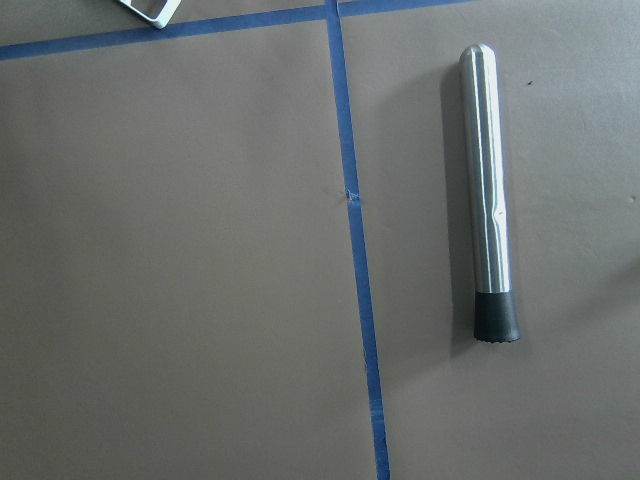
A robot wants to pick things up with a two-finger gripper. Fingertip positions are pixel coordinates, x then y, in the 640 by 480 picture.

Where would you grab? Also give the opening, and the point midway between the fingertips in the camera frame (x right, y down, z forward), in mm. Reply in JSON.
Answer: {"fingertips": [[452, 198], [513, 193]], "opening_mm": 45, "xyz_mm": [118, -34, 339]}

